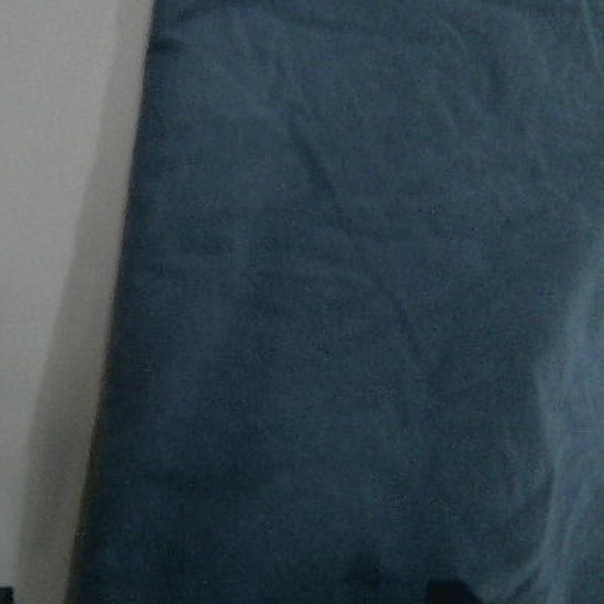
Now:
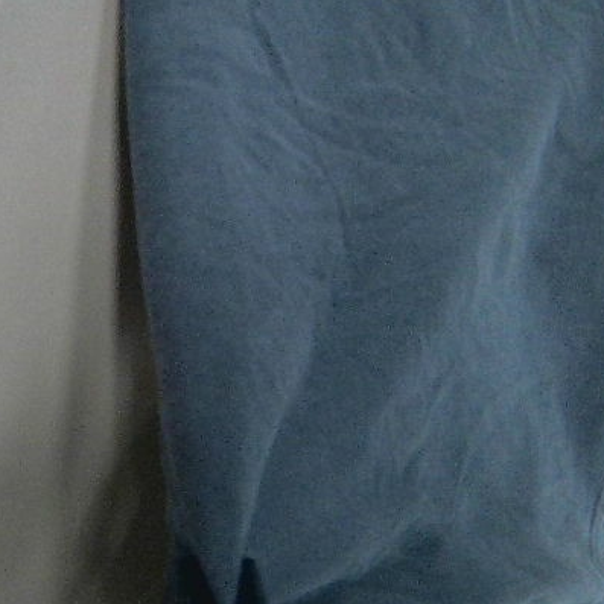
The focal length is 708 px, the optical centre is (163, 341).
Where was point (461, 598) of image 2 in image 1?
out of view
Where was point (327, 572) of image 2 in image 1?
out of view
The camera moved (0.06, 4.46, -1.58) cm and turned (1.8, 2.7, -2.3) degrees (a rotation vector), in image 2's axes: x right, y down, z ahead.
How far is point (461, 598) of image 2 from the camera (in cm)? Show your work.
Match in image 1: out of view, so can't triangulate
Depth ≈ 22.1 cm
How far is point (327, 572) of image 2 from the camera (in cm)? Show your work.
Match in image 1: out of view, so can't triangulate
Depth ≈ 20.0 cm
